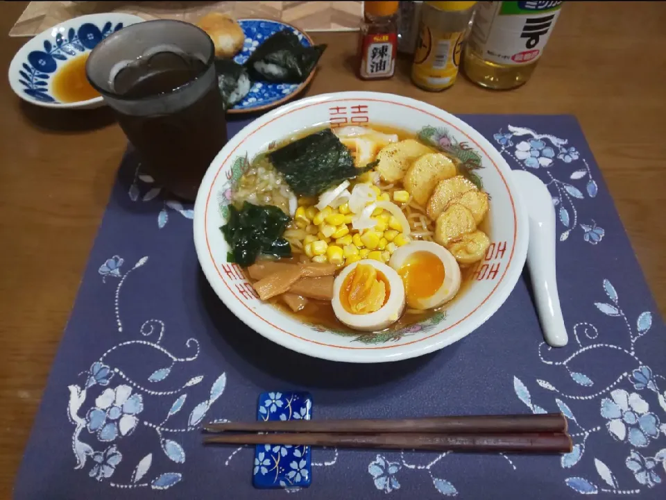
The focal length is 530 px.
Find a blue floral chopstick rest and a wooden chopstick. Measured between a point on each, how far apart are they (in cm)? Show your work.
Blue floral chopstick rest: pixel (282, 455), depth ≈ 30.0 cm
Wooden chopstick: pixel (412, 441), depth ≈ 29.8 cm
Difference across the image ≈ 7.4 cm
Depth difference = 30.0 − 29.8 = 0.2 cm
Total distance = √(difference across the image² + depth difference²) = √(7.4² + 0.2²) = 7.4 cm
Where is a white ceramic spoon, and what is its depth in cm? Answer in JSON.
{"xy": [542, 256], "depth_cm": 35.8}
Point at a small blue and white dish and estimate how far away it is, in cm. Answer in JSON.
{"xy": [57, 53], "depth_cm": 50.0}
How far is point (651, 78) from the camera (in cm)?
50.9
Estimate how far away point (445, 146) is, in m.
0.380
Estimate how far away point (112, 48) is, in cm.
35.3
